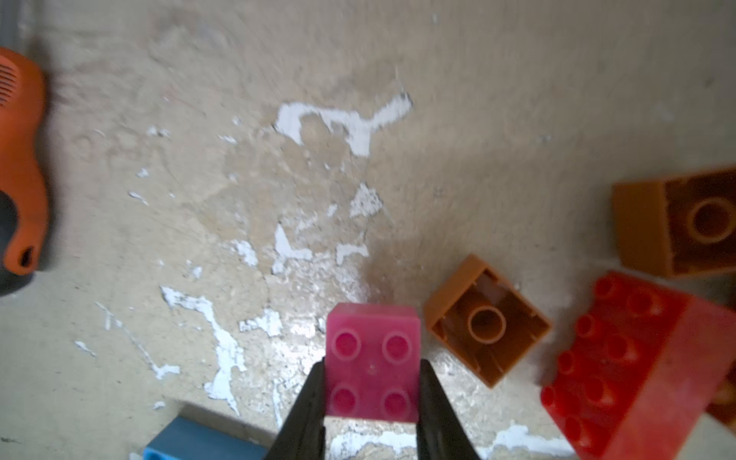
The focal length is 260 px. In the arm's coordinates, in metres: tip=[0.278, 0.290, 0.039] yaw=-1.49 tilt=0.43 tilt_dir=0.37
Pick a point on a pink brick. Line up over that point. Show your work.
Pink brick: at (372, 338)
Spot straight below the gripper: (368, 376)
Gap right in the picture ≈ 0.003 m
Gap up in the picture ≈ 0.018 m
Picture right, in the arm's axes = (cos(yaw), sin(yaw)) = (cos(-1.49), sin(-1.49)) = (0.081, -0.997)
Picture up, in the arm's axes = (-sin(yaw), cos(yaw)) = (0.997, 0.081)
Move = gap right × picture right + gap up × picture up = 0.003 × (0.081, -0.997) + 0.018 × (0.997, 0.081) = (0.018, -0.002) m
Target = tip + move = (0.278, 0.290) + (0.018, -0.002) = (0.296, 0.288) m
Length of the move = √(0.018² + (-0.002)²) = 0.018 m
Lined up before moving (within 0.02 m)? 0.018 < 0.02, so yes
